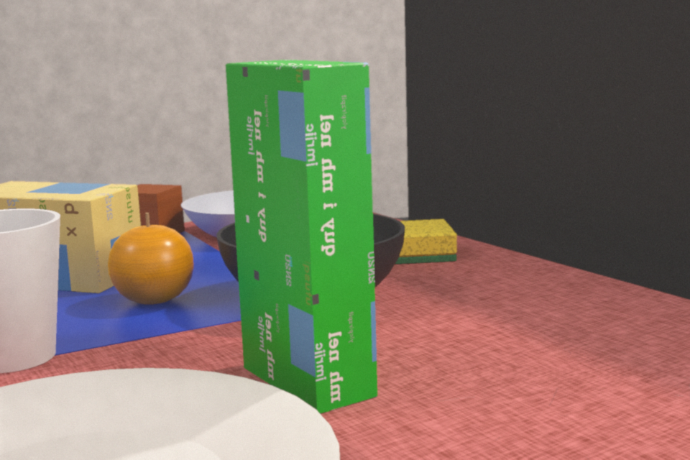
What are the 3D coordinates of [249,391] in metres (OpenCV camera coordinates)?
(-0.049, 0.083, 0.474)

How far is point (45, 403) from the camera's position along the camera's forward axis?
1.565 ft

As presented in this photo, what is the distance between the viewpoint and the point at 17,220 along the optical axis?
59.5cm

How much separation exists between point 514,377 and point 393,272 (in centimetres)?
23.6

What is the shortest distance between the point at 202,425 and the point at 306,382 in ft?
0.199

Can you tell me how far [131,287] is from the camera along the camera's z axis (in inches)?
25.85

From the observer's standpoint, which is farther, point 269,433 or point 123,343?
point 123,343

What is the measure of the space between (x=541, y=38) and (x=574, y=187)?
0.150 meters

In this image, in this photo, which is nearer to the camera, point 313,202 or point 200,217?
point 313,202

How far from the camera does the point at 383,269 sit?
2.099 feet

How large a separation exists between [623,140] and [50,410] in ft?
1.863

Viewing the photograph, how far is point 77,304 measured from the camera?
0.688 meters

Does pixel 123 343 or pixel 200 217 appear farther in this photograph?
pixel 200 217

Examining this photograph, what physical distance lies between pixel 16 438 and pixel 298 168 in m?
0.192

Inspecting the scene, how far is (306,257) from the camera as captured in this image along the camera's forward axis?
1.529ft

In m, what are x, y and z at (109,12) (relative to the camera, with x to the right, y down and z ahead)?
(-0.980, -0.905, 3.834)

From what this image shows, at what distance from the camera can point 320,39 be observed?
3988 millimetres

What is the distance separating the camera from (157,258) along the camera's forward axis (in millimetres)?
653

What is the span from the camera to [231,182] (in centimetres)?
406.4

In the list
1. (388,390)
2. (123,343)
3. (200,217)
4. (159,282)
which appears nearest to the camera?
(388,390)

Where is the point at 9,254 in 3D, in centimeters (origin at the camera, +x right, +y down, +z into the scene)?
(-19.4, 1.4, 53.3)

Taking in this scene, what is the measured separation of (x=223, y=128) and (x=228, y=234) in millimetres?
3374

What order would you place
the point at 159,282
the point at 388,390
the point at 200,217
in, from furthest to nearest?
the point at 200,217 → the point at 159,282 → the point at 388,390
